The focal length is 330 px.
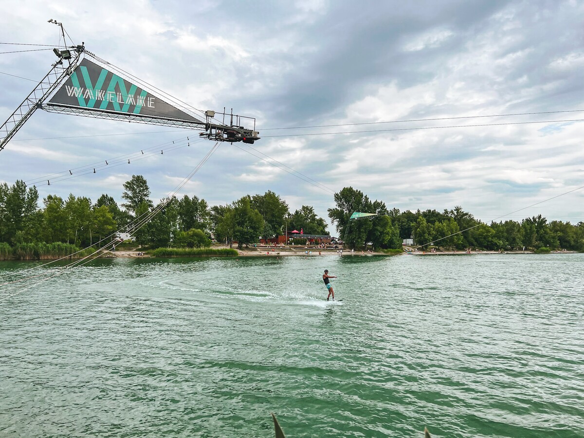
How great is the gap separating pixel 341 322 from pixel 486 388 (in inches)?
416

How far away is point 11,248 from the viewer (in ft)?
238

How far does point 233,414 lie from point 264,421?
3.58 ft

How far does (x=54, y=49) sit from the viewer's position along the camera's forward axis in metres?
18.0

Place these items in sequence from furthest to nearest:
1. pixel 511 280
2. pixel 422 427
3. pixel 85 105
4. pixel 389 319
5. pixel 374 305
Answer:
pixel 511 280
pixel 374 305
pixel 389 319
pixel 85 105
pixel 422 427

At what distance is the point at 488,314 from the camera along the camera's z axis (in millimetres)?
25266

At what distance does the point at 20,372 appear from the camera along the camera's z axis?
45.8 feet

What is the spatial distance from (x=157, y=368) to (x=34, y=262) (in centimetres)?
6957

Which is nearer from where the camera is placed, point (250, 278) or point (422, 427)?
point (422, 427)

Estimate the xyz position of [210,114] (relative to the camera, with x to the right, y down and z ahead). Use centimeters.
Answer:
(-571, -735, 2281)

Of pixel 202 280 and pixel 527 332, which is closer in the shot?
pixel 527 332

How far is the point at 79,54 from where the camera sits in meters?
18.7

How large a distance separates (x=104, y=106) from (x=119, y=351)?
48.0 feet

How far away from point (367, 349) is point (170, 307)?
17.6 metres

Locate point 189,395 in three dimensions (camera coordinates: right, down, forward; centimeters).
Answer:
(-375, 645, 1187)

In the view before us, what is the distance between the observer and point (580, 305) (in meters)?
29.1

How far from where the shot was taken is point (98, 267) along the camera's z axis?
210ft

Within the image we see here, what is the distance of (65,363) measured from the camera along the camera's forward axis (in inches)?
588

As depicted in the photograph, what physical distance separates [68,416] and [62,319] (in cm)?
1559

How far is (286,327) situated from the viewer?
21.0 meters

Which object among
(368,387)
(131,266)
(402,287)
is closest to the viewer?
(368,387)

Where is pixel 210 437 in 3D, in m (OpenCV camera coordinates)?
(-2.35, 6.35, 9.45)

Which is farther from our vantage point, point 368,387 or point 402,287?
point 402,287
